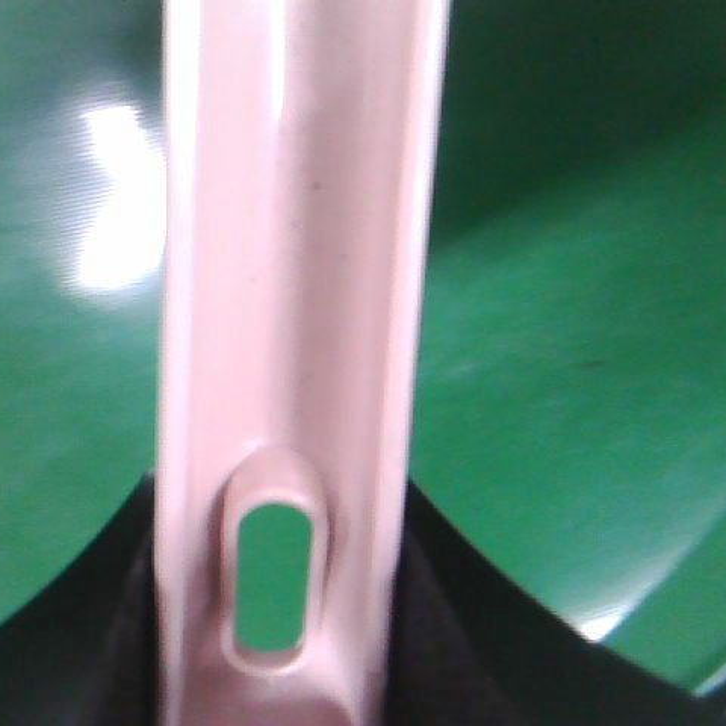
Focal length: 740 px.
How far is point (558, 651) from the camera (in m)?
0.07
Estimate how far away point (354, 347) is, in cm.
10.2
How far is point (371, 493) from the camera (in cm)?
9.6
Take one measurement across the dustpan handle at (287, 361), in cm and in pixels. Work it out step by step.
Real size ≈ 3.1 cm
Opposite edges: (162, 359), (413, 365)
Apparent size = √((413 − 162)² + (365 − 359)²) = 251 px
